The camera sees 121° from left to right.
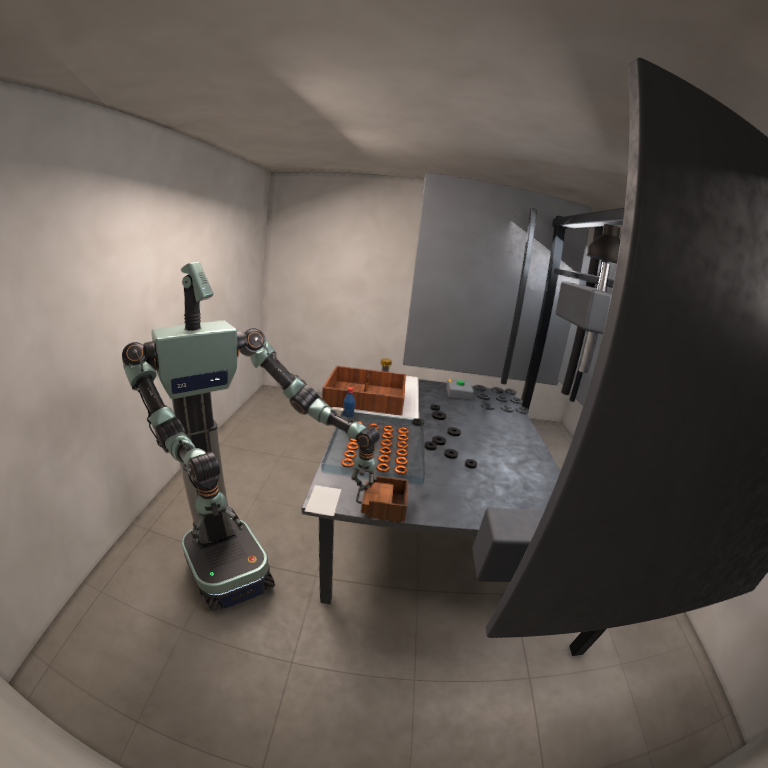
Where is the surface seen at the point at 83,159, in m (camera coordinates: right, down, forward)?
(-1.515, -1.132, 1.141)

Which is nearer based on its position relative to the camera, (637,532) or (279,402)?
(637,532)

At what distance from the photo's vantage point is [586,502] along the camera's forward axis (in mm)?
686

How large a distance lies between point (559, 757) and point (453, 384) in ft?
8.201

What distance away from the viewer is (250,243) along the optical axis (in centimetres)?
343.4

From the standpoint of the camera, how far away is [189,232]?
2.325 metres

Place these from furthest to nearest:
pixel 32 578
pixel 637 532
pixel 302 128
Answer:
pixel 302 128
pixel 32 578
pixel 637 532

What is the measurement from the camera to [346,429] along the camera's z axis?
1405mm

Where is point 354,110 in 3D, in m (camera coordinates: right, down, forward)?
(-0.165, -1.532, 1.641)

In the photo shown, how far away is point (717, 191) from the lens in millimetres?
424

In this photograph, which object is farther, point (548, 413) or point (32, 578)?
point (548, 413)

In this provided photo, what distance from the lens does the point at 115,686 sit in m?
0.952

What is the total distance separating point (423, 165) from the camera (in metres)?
2.844

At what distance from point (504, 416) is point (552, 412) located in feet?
7.341

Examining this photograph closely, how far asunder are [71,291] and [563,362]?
3.509 metres

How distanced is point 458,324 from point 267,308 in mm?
2285

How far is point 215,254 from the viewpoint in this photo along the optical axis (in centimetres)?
278.9

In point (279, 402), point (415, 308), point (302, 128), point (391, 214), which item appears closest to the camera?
point (302, 128)

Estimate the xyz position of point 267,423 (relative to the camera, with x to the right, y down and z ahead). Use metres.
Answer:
(-1.186, 0.402, 3.572)

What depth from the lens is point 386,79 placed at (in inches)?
48.02

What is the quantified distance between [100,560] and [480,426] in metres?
2.627

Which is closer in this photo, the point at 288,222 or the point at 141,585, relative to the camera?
the point at 141,585

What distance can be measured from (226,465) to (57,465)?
1558 millimetres
